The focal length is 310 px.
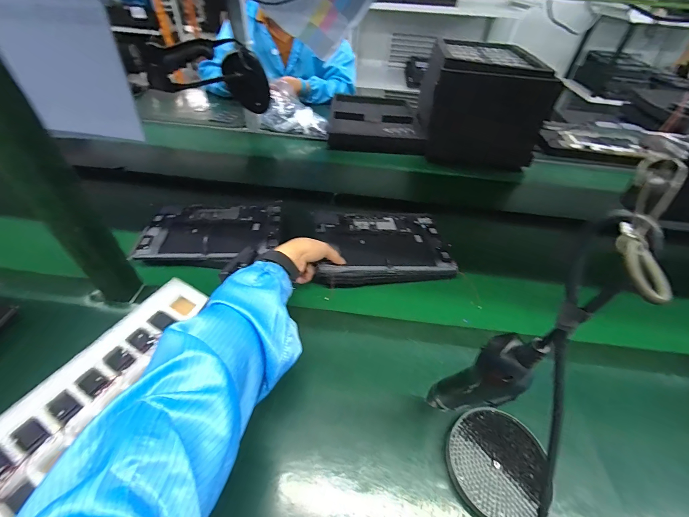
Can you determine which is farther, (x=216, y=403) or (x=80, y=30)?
(x=80, y=30)

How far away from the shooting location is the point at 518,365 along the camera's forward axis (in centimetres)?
22.0

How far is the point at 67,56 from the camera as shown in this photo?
21.03 inches

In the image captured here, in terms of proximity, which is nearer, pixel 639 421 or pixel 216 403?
pixel 216 403

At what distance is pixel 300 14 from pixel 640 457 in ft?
3.35

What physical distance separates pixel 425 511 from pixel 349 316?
25.4 centimetres

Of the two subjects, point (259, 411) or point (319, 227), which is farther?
point (319, 227)

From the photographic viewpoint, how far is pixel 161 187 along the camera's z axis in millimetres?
832

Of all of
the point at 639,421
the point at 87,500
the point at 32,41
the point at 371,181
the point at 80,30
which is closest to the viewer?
the point at 87,500

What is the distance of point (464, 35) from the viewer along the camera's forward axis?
2.18m

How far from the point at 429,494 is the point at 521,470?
0.11m

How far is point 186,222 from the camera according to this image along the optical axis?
24.44 inches

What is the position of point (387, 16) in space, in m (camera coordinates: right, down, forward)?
(0.316, -1.786, 2.275)

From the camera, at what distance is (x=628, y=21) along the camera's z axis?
6.032 ft

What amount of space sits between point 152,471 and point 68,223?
359 mm

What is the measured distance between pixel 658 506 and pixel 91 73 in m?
1.07

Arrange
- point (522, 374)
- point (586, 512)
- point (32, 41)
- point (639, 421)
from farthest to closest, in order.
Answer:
point (32, 41), point (639, 421), point (586, 512), point (522, 374)

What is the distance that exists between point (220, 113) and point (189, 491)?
46.84 inches

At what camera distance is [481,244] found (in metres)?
0.70

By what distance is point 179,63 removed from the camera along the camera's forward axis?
0.73m

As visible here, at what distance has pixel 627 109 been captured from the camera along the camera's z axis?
62.53 inches

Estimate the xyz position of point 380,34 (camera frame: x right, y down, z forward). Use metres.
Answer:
(0.280, -1.723, 2.367)

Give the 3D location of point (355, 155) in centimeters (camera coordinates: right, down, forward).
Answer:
(3.7, -34.1, 102.1)
